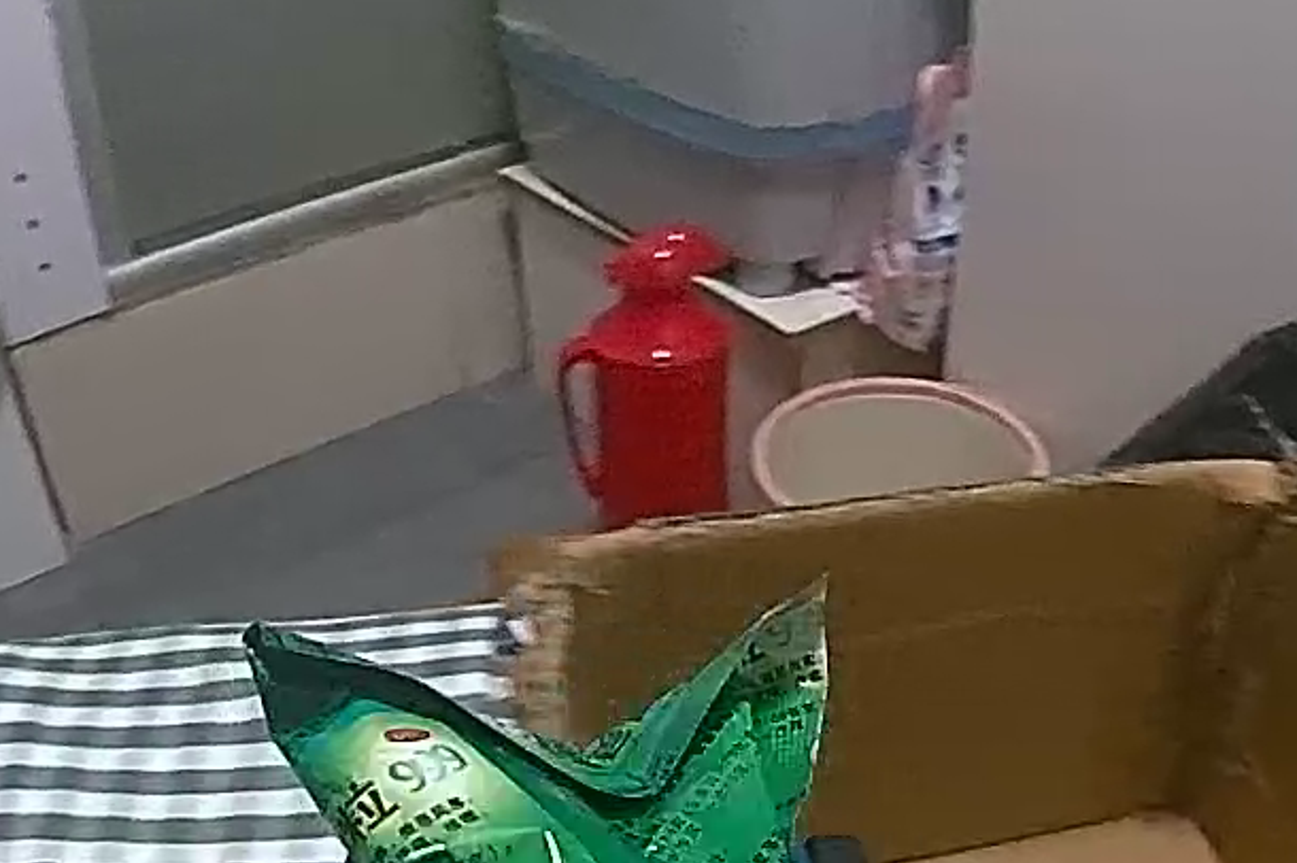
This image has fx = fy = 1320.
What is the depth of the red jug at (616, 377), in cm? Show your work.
True size ≈ 14.7 cm
Endpoints: (556, 377), (728, 377)
Size in pixels = 728 − 556 = 172 px
Depth = focal length × true size ÷ size in pixels = 1320 × 14.7 ÷ 172 = 112.8 cm
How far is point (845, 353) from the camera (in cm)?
113.8
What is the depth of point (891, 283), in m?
1.085
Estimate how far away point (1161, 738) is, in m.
0.399
